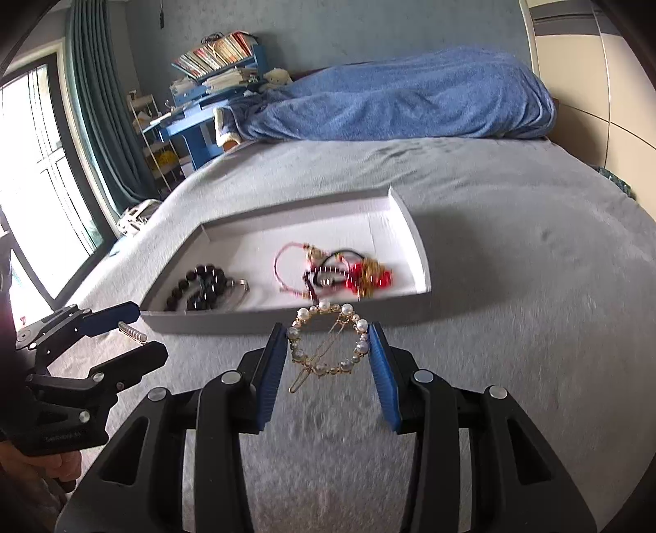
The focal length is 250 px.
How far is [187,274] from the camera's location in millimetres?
286

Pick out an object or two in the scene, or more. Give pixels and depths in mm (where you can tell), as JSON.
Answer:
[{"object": "pearl ring clip", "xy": [325, 342]}, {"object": "tray", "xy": [422, 262], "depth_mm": 196}]

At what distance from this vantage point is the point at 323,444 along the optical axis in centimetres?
13.3

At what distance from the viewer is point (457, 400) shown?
2.70 inches

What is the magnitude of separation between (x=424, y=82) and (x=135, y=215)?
1823 millimetres

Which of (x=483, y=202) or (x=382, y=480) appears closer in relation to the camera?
(x=382, y=480)

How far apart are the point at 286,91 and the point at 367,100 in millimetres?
539

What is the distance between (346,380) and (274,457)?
0.076 m

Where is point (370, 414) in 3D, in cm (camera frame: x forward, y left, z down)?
(14.4, -3.0, 9.5)

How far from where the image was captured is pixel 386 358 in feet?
0.298

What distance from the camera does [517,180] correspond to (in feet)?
1.201

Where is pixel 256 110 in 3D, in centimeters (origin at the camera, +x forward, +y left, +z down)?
(92.3, 29.9, -70.1)

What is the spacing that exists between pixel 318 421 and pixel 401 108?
0.920 meters

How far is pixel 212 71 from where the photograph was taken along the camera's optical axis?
1.188 meters

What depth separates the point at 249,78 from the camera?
103.5 centimetres

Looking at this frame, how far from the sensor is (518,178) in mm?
370

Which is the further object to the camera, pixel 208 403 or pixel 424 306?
pixel 424 306

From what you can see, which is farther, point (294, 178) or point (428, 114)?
point (428, 114)
